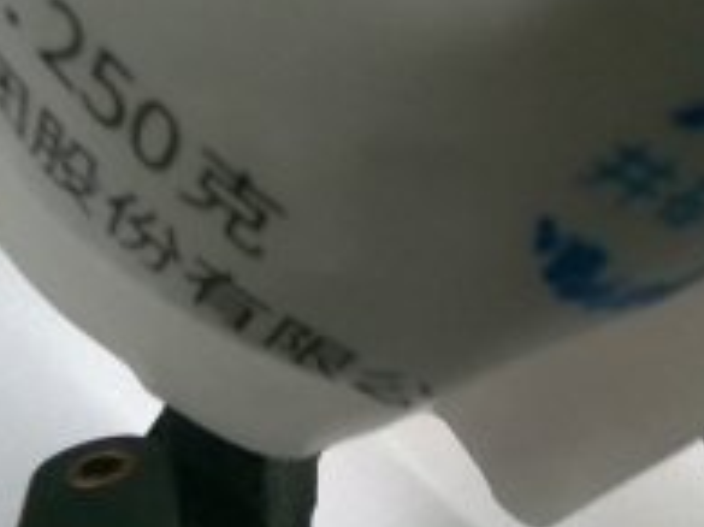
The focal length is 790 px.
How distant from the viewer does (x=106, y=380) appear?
16.0 cm

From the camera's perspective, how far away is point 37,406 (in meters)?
0.154

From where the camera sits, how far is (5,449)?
0.481ft

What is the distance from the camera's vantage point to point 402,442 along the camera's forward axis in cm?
15.1

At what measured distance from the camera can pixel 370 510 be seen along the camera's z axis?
14.0 centimetres

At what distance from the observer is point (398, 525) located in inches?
5.42

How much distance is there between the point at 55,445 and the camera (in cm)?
14.8

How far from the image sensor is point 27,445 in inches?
5.81

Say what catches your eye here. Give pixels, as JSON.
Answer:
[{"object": "bag", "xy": [496, 117]}]
